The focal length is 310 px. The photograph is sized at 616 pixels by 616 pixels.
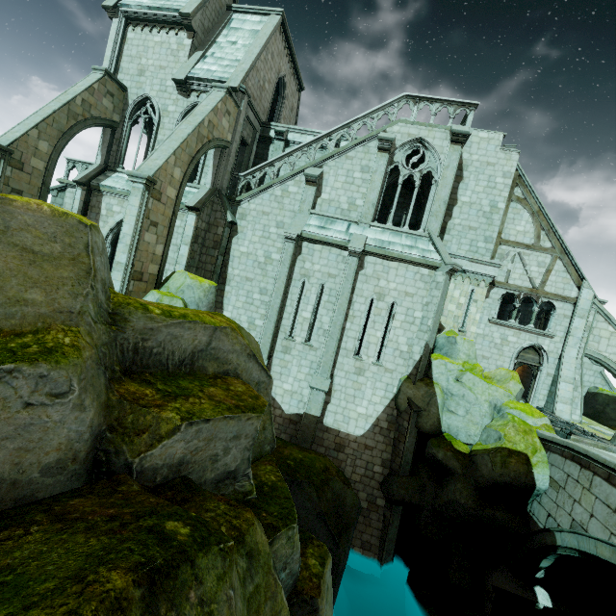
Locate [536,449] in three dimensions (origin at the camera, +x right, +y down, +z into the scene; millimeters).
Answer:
(7839, 4869, 10562)

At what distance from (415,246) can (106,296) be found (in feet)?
41.2

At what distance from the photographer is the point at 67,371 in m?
3.83

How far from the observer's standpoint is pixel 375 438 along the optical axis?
14.2 m

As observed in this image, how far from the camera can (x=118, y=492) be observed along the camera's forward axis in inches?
142

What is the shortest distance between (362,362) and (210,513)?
1124 centimetres

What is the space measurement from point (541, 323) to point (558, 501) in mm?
15353

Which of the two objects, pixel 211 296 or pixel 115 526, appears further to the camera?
pixel 211 296

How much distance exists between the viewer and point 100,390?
14.6 ft

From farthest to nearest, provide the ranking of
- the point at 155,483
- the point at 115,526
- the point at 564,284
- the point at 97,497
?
the point at 564,284 > the point at 155,483 > the point at 97,497 > the point at 115,526

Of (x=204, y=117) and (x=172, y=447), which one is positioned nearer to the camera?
(x=172, y=447)

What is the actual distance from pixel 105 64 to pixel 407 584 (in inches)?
1169

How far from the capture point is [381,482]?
13789 millimetres

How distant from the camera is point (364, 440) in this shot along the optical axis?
14.2 meters

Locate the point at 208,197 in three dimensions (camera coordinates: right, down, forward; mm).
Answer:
(-5044, -5580, 15594)

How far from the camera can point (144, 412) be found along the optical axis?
4.74 meters

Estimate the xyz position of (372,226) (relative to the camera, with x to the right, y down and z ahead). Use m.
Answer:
(3.15, -4.00, 15.16)

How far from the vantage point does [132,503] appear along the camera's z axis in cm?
334

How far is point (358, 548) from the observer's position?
45.1ft

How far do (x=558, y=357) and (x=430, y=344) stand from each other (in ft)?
28.6

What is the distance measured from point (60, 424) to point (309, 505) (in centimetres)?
936

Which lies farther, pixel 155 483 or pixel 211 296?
pixel 211 296

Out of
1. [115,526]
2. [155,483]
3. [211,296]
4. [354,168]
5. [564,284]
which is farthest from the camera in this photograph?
[564,284]
